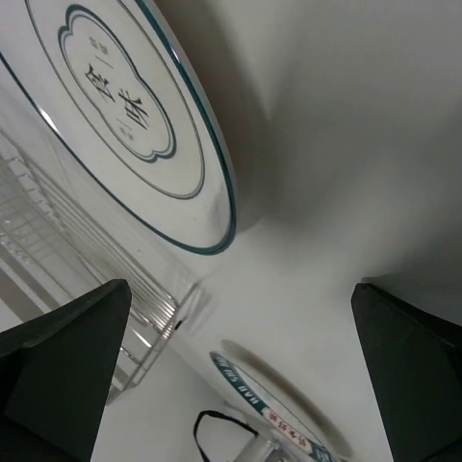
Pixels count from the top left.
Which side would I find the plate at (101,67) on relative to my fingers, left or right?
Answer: That's left.
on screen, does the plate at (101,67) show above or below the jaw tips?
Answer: In the shot, the plate at (101,67) is above the jaw tips.
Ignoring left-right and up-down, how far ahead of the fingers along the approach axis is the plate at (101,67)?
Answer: 9.1 cm in the pointing direction.
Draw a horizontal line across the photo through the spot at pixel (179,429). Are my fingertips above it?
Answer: Yes.
